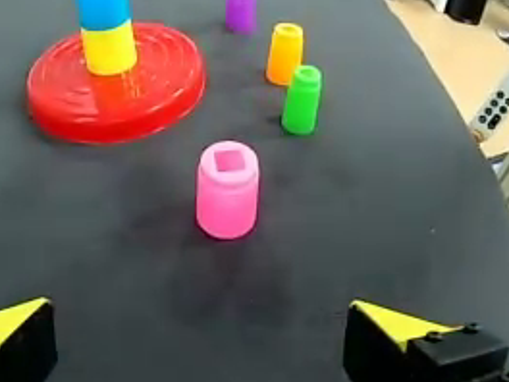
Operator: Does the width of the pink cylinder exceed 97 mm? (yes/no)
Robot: no
